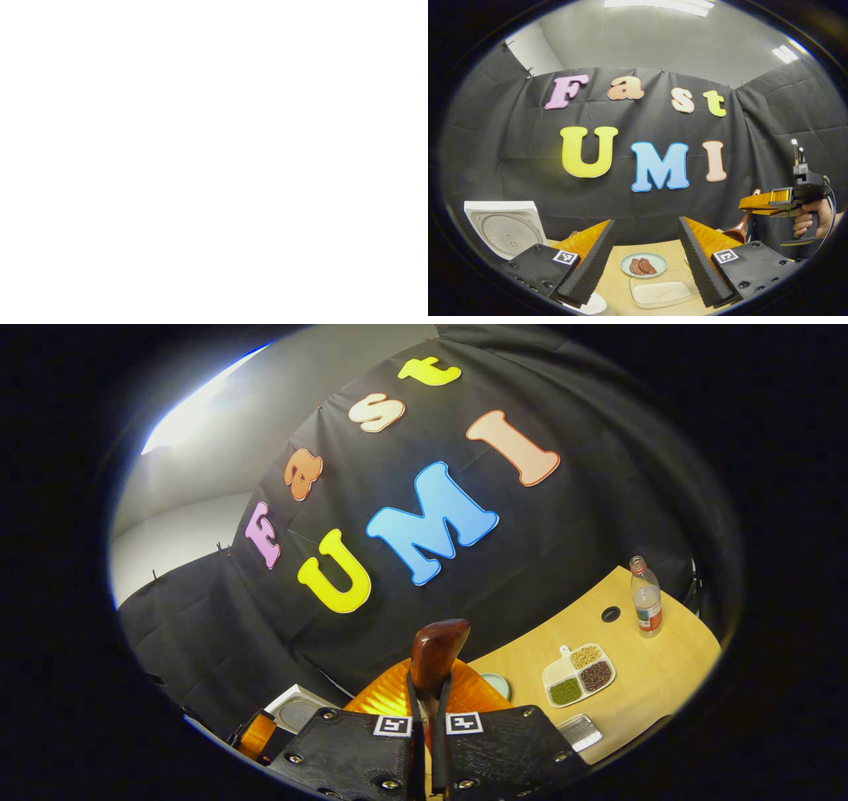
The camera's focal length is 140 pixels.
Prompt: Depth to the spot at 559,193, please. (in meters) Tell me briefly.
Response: Around 0.729 metres.

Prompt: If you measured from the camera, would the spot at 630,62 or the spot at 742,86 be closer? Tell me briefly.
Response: The spot at 742,86, it seems.

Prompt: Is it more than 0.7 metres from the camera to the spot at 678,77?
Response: yes

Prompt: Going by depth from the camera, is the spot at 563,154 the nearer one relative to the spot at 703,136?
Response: yes

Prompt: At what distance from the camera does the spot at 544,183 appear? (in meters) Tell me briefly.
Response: About 0.721 metres from the camera.

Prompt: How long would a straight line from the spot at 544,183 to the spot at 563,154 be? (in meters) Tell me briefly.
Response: ~0.249 metres

